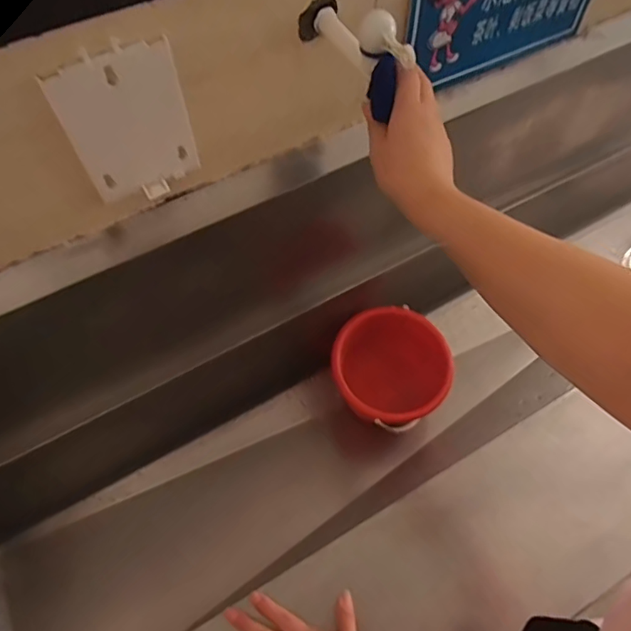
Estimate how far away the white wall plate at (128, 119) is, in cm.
49.3
